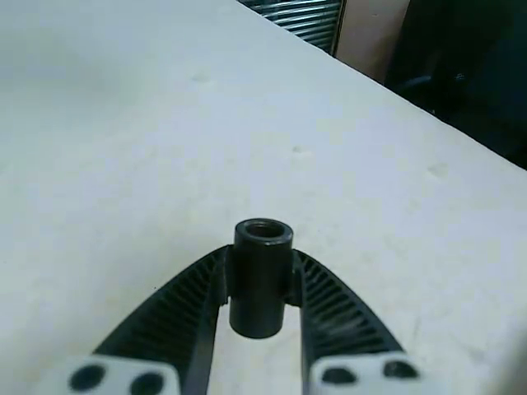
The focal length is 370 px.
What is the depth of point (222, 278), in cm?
12.4
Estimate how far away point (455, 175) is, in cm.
37.0
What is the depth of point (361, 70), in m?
1.31
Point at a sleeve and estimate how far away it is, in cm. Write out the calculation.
Pixel: (262, 281)
Edges: (250, 337), (266, 218)
Span in pixels = √((266 - 250)² + (337 - 218)²) = 120 px
True span ≈ 4.3 cm
Depth = focal length × true span / span in pixels = 370 × 4.3 / 120 = 13.3 cm
